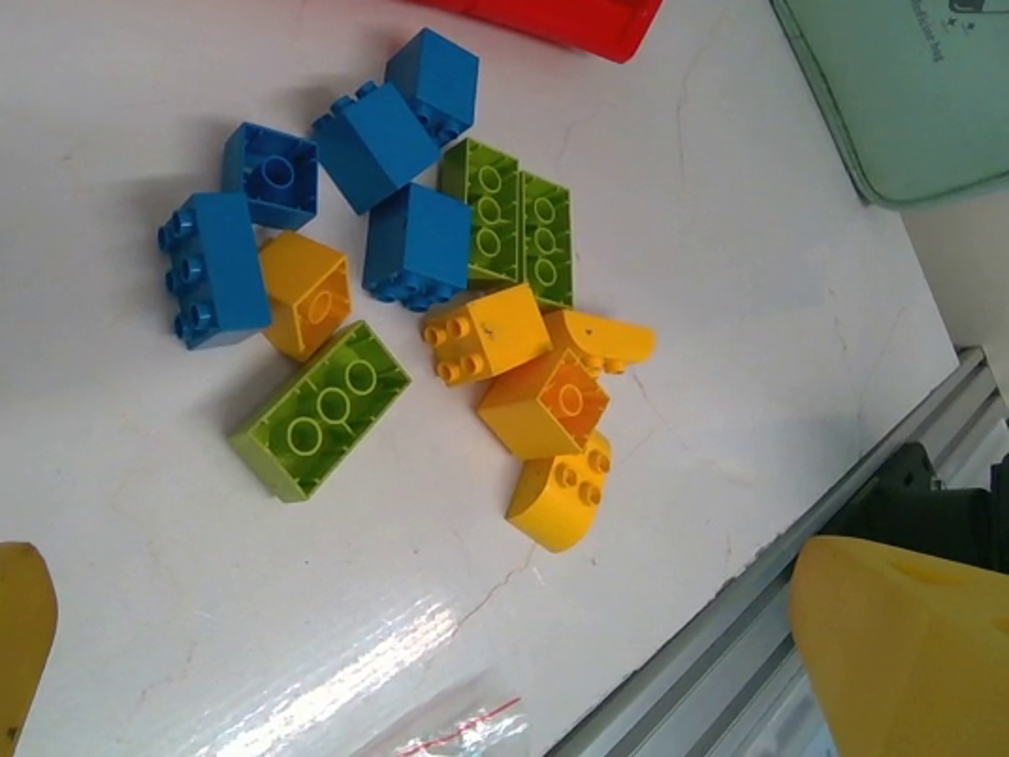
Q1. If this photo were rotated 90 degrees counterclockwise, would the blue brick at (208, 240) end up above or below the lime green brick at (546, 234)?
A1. below

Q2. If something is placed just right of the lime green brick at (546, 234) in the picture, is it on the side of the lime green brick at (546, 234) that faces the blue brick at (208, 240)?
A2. no

